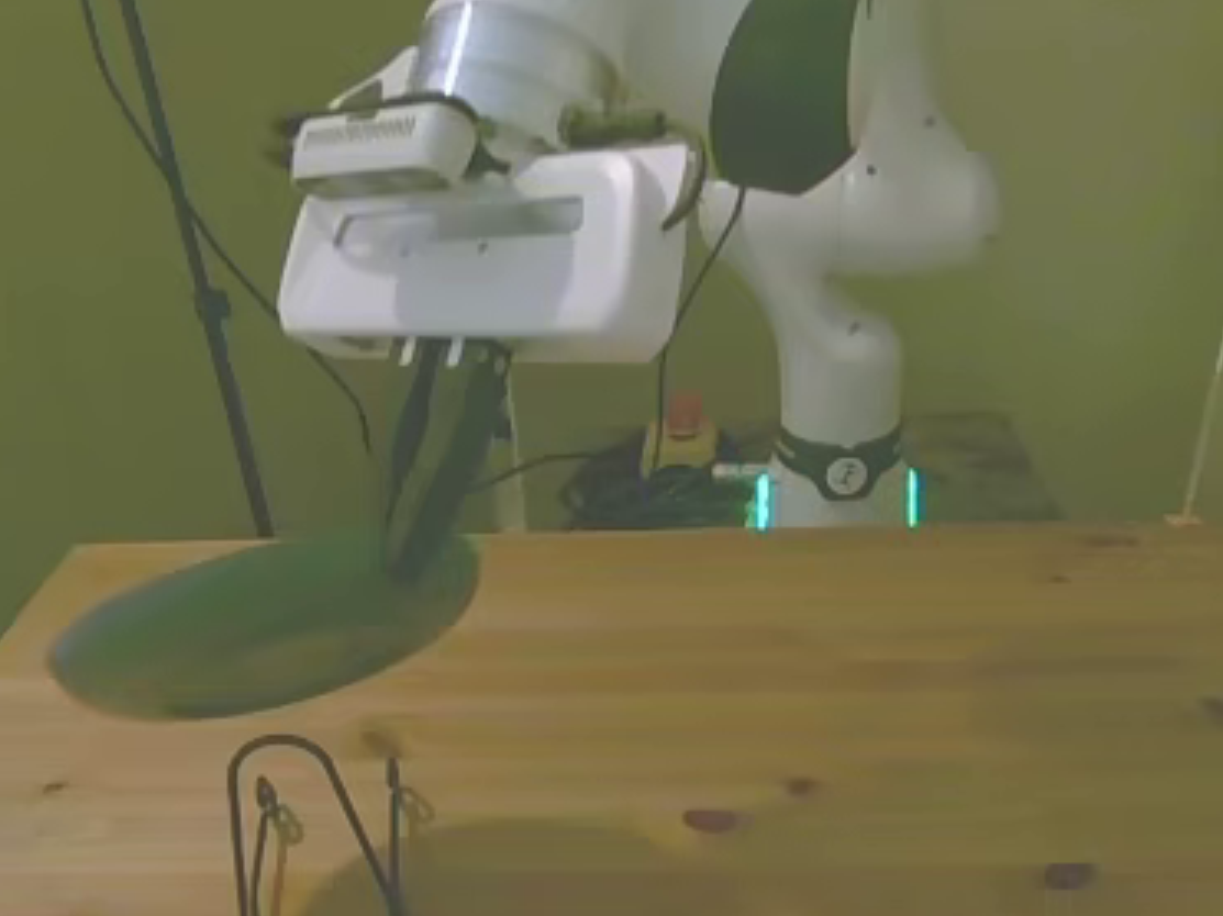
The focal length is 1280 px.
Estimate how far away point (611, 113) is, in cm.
49.4
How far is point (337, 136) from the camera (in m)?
0.549
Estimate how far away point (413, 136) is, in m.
0.535
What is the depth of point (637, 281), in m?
0.457
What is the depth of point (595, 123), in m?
0.500
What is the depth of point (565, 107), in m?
0.497
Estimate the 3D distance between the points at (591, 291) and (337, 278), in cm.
14.2
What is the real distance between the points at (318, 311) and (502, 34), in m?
0.141
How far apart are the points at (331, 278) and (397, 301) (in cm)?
4.5
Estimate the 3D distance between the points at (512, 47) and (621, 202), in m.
0.083
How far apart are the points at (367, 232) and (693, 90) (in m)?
0.160
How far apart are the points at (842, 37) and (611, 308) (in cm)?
19.4
